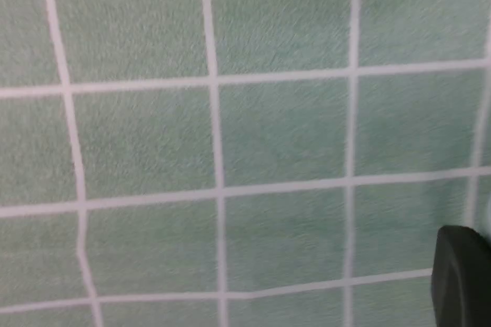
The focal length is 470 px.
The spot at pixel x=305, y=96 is 0.0 cm above the table.
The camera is 15.4 cm above the table.
